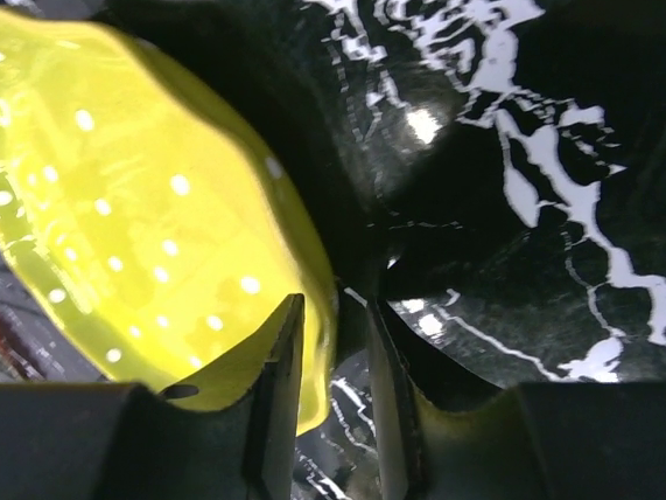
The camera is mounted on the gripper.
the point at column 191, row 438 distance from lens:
46 millimeters
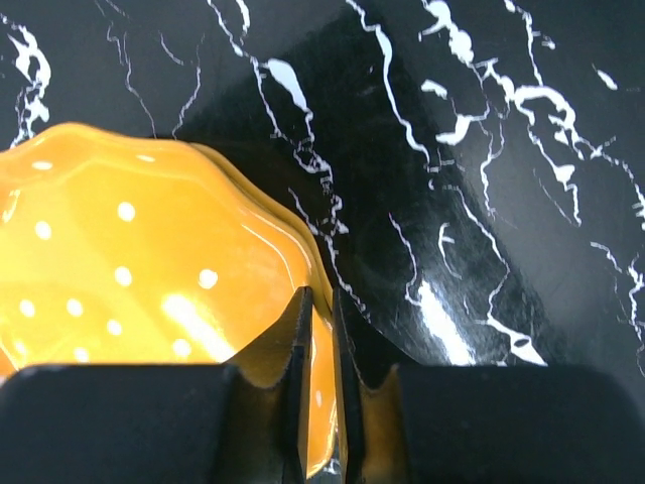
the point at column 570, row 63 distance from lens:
160 millimeters
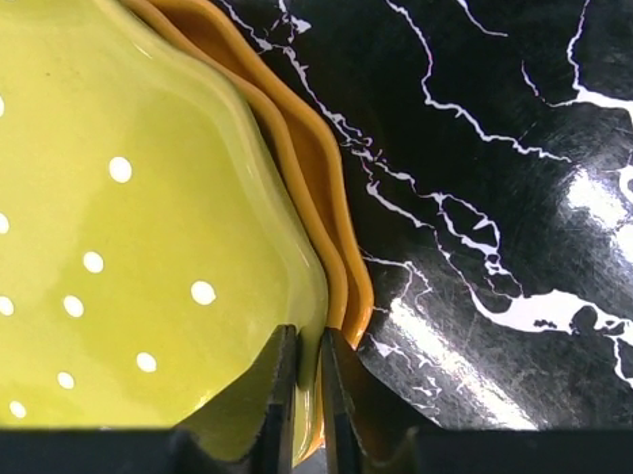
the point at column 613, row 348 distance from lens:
164 millimeters
